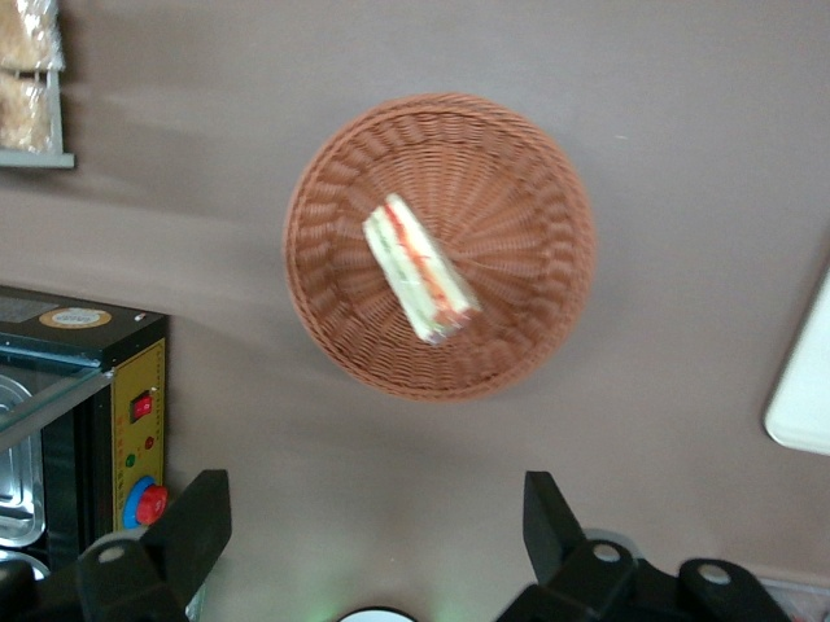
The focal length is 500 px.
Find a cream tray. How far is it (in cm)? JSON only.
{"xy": [804, 390], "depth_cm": 54.7}
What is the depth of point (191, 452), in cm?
61.7
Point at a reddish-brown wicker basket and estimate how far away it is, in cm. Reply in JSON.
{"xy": [519, 170], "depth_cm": 48.2}
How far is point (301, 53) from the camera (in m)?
0.48
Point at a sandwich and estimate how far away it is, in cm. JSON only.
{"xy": [418, 268], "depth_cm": 44.1}
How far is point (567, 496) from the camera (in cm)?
60.7
